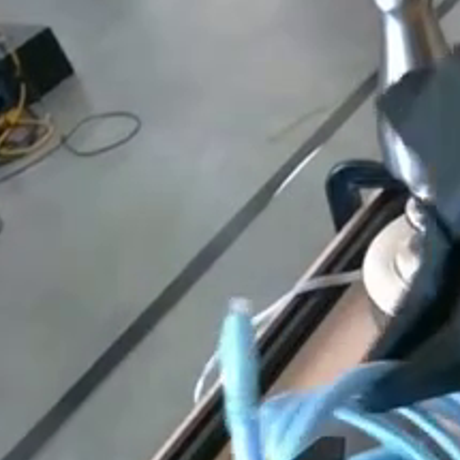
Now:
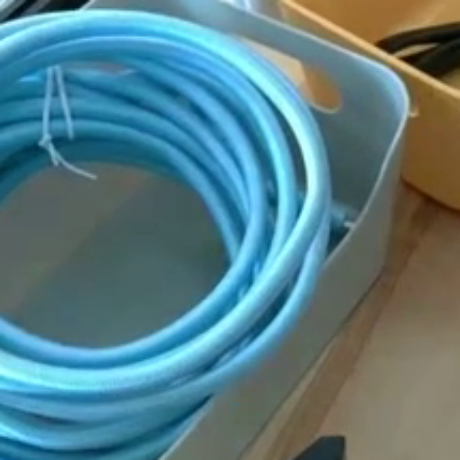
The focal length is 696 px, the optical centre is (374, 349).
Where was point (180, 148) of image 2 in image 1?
out of view
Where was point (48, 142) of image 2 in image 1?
out of view
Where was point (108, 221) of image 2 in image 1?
out of view
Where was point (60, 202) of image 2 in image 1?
out of view
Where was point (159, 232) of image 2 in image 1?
out of view
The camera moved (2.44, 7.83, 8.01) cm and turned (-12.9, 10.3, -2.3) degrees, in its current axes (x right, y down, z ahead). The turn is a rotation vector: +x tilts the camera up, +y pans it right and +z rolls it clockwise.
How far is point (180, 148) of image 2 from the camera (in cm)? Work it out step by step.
In image 1: out of view, so can't triangulate
Estimated depth ≈ 25.5 cm
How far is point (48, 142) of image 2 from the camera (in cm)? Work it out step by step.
In image 1: out of view, so can't triangulate
Estimated depth ≈ 24.6 cm
